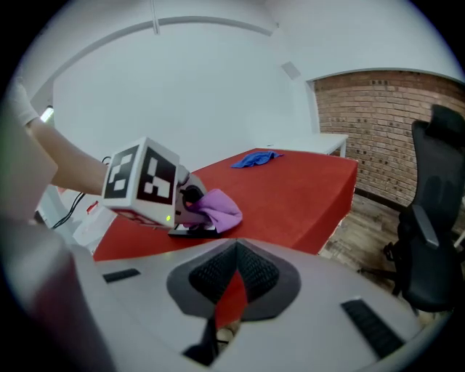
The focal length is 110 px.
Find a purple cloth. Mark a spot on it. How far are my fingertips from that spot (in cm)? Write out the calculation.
Where the fingertips would meet: at (227, 235), depth ~ 10.7 cm
Purple cloth: at (225, 215), depth ~ 22.4 cm
Forward = object depth - fingertip depth = 22.4 - 10.7 = 11.7 cm
Right of the fingertips ~ -1.1 cm
Down from the fingertips ~ 1.2 cm
Straight-line distance = sqrt(forward**2 + right**2 + down**2) = sqrt(11.7**2 + (-1.1)**2 + 1.2**2) = 11.8 cm
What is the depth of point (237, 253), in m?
0.099
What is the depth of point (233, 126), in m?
0.840
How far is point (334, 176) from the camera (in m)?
0.310
